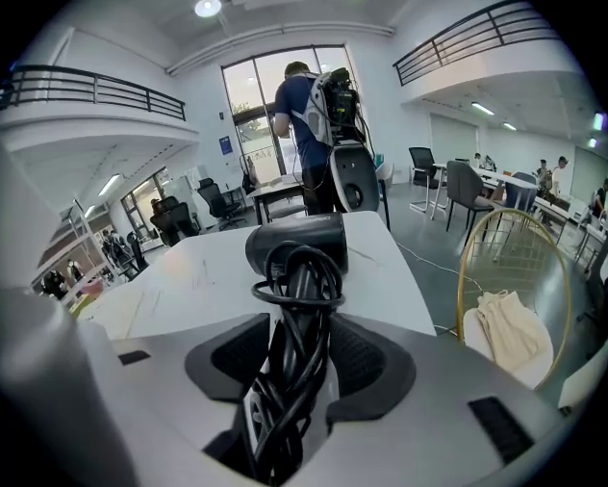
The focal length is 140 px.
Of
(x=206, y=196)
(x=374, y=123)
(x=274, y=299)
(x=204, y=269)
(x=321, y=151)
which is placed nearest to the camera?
(x=274, y=299)

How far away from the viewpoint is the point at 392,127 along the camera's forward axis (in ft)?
10.056

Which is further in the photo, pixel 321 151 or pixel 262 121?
pixel 262 121

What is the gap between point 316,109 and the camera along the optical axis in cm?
58.3

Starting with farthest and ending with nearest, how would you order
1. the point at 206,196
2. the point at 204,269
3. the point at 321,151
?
1. the point at 206,196
2. the point at 321,151
3. the point at 204,269

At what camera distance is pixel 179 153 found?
118.08 inches

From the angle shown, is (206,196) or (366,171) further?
(206,196)

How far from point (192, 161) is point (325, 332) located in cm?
504.9

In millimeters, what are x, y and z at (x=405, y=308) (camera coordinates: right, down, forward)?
(101, 65, 122)

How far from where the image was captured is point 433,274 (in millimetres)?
978

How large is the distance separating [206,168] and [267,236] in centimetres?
468.4

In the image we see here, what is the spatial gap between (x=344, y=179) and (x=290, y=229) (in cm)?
75.3

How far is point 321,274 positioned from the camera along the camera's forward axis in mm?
122

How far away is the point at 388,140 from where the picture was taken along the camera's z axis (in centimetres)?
325.4

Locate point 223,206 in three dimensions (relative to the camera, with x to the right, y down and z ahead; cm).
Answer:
(-174.0, -80.4, 285.7)

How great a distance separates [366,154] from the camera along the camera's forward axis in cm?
73.4

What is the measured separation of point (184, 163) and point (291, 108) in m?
4.485

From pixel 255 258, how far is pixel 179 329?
15.5 cm

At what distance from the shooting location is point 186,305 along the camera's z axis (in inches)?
7.27

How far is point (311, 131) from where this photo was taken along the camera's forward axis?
0.710 m

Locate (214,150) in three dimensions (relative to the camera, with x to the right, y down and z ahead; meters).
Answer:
(-2.464, -2.559, 3.195)

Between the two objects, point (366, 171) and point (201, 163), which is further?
point (201, 163)

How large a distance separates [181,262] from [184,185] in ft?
14.337
